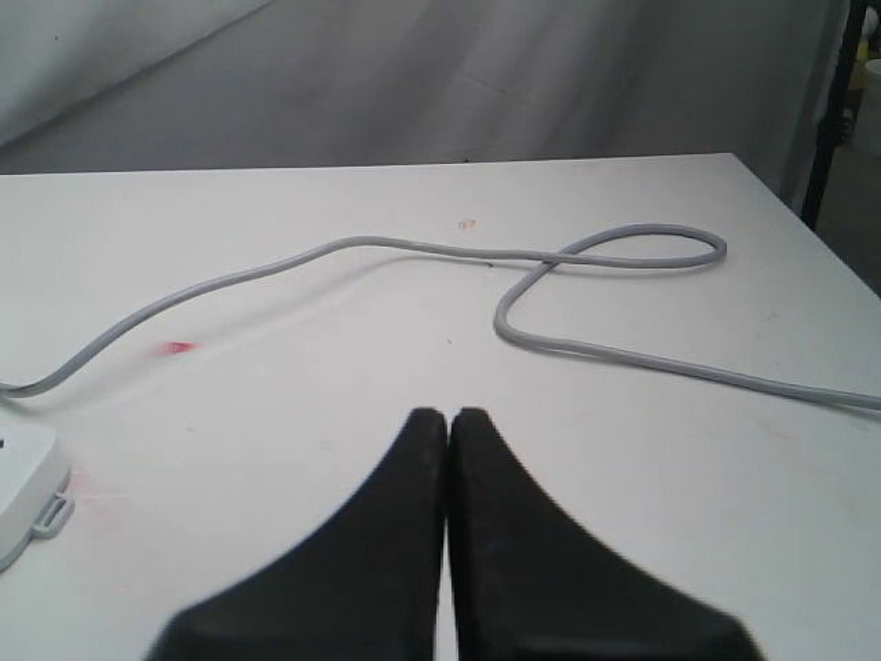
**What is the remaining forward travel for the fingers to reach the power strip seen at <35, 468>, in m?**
Around 0.156 m

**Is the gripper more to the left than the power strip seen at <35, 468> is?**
No

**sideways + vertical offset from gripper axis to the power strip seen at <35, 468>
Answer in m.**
Left: 0.175 m / down: 0.098 m

